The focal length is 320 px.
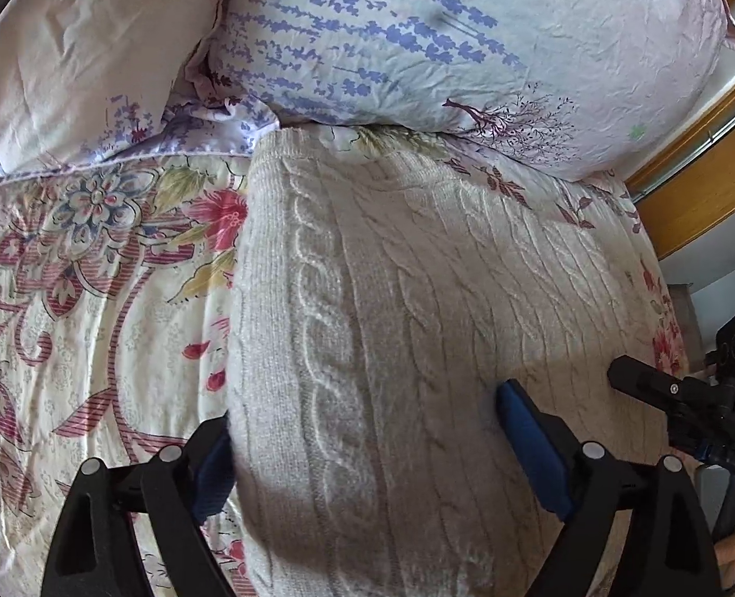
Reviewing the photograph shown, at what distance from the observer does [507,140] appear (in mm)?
213

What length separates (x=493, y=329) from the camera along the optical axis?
13.1cm

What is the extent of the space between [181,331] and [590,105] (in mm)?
280

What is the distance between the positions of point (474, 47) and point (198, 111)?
0.540 ft

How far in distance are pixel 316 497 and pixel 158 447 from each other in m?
0.080

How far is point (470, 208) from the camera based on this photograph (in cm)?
18.7

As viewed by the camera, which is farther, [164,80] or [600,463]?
[164,80]

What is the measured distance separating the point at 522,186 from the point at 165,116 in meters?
0.269

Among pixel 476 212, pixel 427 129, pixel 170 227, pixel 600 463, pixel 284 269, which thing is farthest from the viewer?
pixel 427 129

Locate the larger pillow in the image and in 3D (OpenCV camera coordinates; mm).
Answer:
[461,57], at (51, -136, 135)

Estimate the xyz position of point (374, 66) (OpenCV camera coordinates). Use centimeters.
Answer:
(0.2, -13.2, 14.6)

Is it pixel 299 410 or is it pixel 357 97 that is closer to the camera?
pixel 299 410

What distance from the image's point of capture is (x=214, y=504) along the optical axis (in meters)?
0.069

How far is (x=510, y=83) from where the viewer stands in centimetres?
14.9

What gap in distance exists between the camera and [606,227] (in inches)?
11.30

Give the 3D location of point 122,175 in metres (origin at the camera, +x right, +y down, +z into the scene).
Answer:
(-0.143, -0.071, 0.135)

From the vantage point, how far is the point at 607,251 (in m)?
0.268

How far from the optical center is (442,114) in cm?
18.6
